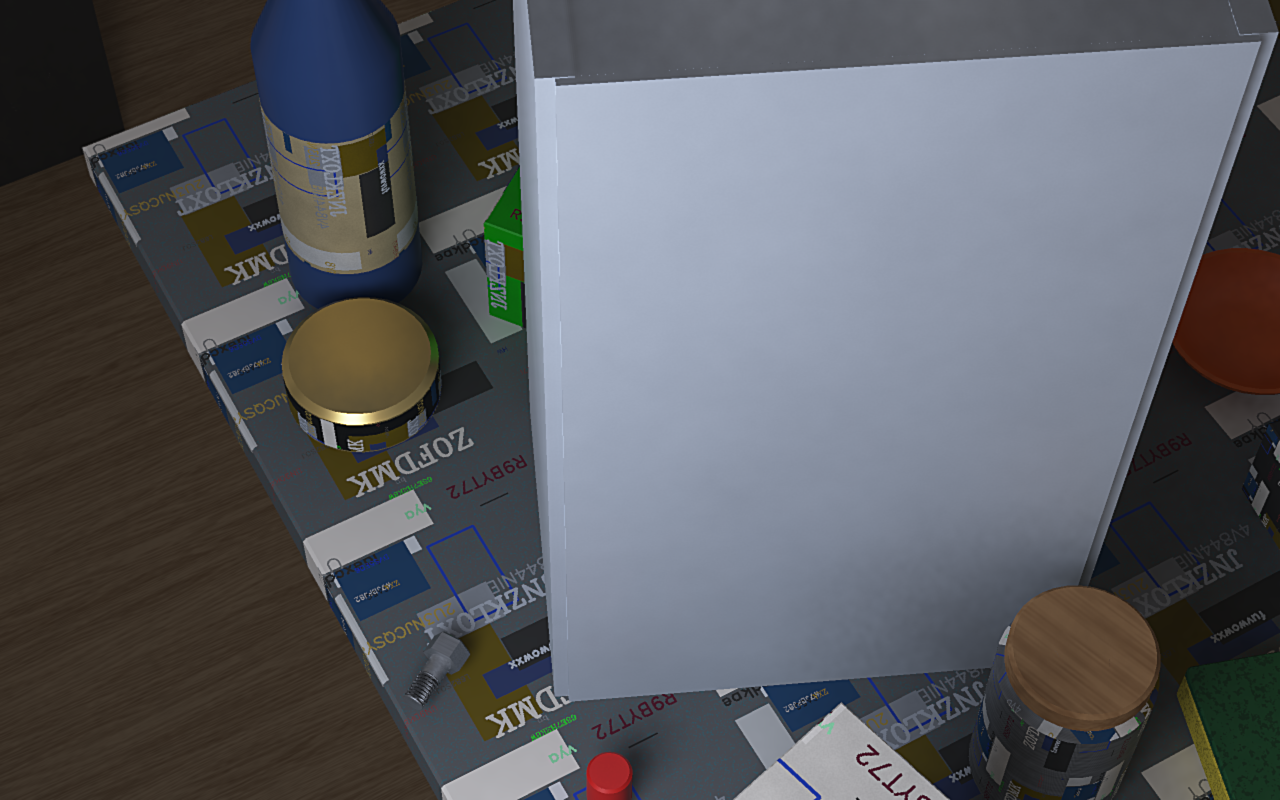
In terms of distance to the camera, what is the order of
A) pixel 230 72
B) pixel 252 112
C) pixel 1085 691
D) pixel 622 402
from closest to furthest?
pixel 622 402, pixel 1085 691, pixel 252 112, pixel 230 72

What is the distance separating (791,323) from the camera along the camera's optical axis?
0.946 meters

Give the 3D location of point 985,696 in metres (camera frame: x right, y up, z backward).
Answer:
(0.166, -0.142, -1.130)

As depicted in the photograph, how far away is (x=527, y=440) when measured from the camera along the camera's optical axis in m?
1.289

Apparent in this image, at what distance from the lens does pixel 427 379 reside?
1270mm

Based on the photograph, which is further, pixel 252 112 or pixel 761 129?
pixel 252 112

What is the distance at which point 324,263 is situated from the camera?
4.251 feet

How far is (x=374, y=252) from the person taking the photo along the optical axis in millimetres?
1291

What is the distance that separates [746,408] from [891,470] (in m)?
0.089

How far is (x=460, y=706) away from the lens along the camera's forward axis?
119.7cm

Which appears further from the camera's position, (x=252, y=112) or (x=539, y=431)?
(x=252, y=112)

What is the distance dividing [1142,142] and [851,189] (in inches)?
4.28

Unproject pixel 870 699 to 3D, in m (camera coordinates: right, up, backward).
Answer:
(0.118, -0.153, -1.202)

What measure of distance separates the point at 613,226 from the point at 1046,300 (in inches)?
7.39

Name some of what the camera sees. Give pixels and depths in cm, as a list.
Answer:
- jar (1065, 698): 106.8 cm
- bolt (438, 665): 119.3 cm

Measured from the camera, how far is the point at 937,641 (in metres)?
1.184

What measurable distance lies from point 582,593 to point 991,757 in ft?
0.702

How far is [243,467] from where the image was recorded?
2.165 meters
